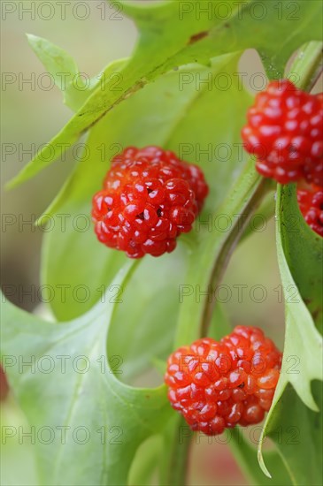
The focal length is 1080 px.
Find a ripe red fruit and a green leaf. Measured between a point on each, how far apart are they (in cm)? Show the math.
Ripe red fruit: pixel (148, 201), depth ~ 11.5 cm
Green leaf: pixel (121, 132), depth ~ 13.2 cm
Gap in the image plane ~ 1.0 cm
Depth gap = 13.2 - 11.5 = 1.7 cm
Straight-line distance = sqrt(gap in the image plane**2 + depth gap**2) = sqrt(1.0**2 + 1.7**2) = 2.0 cm
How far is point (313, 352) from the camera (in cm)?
10.1
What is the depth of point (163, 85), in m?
0.131
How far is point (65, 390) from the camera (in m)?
0.126
